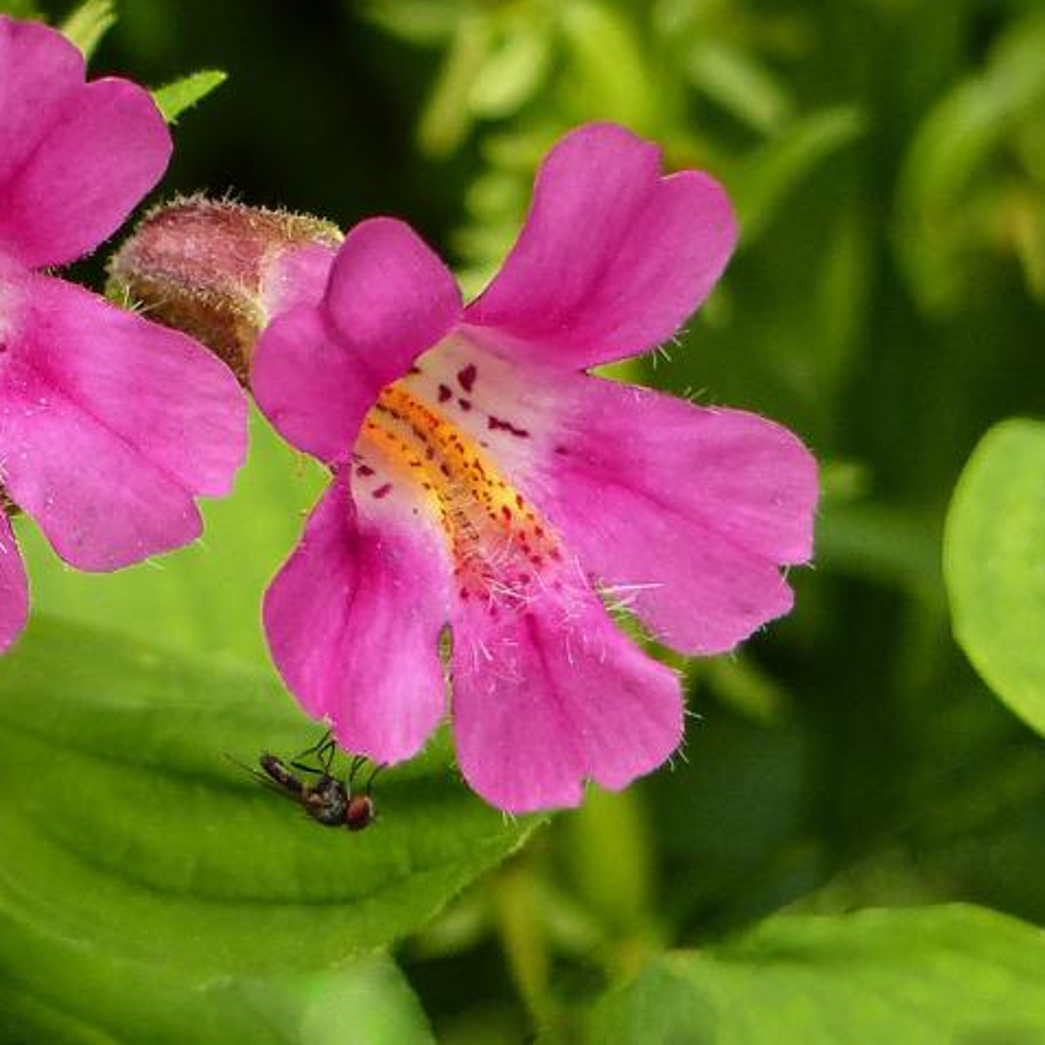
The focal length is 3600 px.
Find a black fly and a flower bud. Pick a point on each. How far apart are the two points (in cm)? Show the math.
Black fly: at (320, 788), depth ≈ 17.5 cm
Flower bud: at (221, 269), depth ≈ 17.2 cm
Gap across the image ≈ 2.6 cm
Depth gap = 17.5 − 17.2 = 0.3 cm
Straight-line distance = √(gap across the image² + depth gap²) = √(2.6² + 0.3²) = 2.6 cm
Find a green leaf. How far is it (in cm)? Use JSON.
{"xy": [173, 812], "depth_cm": 18.5}
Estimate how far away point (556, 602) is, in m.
0.17
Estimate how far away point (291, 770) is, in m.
0.18
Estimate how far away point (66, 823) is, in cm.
18.7
